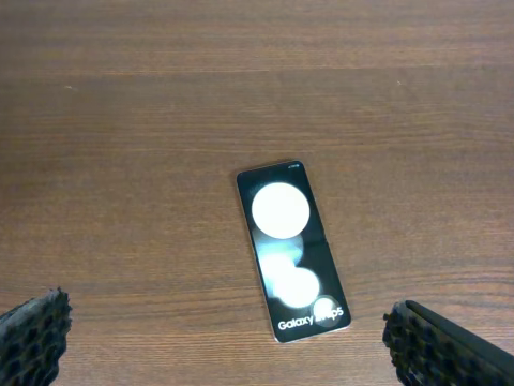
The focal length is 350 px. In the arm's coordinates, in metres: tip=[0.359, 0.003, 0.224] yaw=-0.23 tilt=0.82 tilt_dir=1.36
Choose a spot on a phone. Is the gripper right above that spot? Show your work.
Phone: at (290, 252)
Where the gripper would land: (239, 322)
Gap right in the picture ≈ 0.048 m
Gap up in the picture ≈ 0.062 m
Picture right, in the arm's axes = (cos(yaw), sin(yaw)) = (cos(-0.23), sin(-0.23)) = (0.974, -0.228)
Picture up, in the arm's axes = (-sin(yaw), cos(yaw)) = (0.228, 0.974)
Move = gap right × picture right + gap up × picture up = 0.048 × (0.974, -0.228) + 0.062 × (0.228, 0.974) = (0.061, 0.049) m
Goal = tip + move = (0.359, 0.003) + (0.061, 0.049) = (0.420, 0.052) m
Distance to move = √(0.061² + 0.049²) = 0.078 m
Lined up (within 0.02 m)? 0.078 ≥ 0.02, so no
